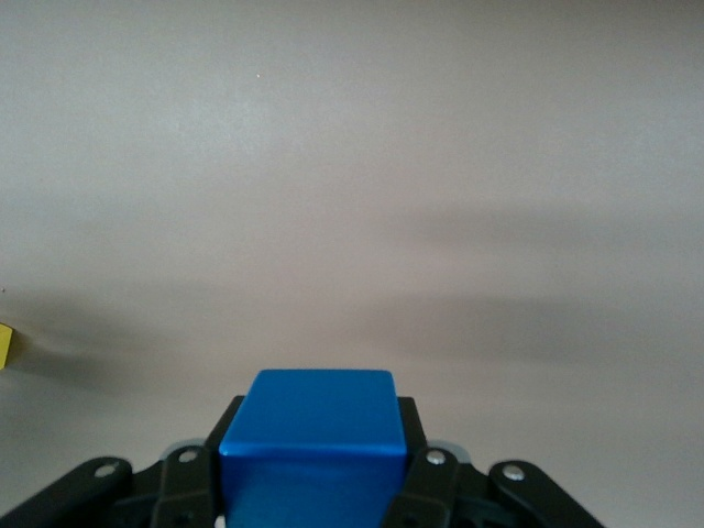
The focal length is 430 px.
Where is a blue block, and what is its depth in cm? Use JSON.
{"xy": [314, 444], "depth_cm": 11.5}
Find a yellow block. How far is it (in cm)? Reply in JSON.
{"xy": [6, 332], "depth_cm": 42.5}
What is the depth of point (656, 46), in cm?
32.2
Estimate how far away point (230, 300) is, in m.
0.401
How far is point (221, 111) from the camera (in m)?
0.360
